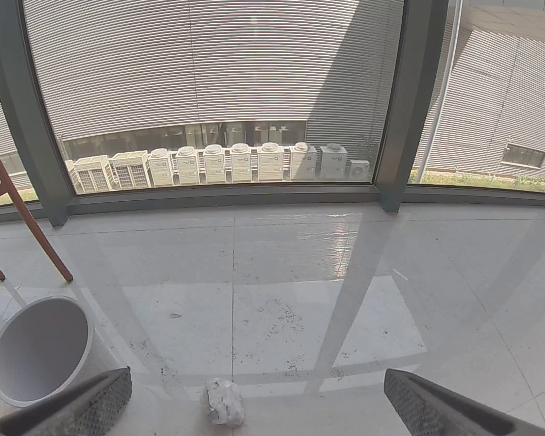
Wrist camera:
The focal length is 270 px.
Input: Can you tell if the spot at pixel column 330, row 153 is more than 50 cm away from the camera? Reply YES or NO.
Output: YES
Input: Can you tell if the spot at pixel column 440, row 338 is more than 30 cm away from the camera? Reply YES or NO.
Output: YES
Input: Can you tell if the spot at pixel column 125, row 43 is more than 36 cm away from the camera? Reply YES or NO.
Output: YES
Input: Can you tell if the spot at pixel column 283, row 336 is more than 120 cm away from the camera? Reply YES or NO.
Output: NO
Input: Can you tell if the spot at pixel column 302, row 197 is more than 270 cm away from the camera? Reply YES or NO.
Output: NO
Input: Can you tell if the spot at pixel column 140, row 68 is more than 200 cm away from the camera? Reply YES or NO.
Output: NO
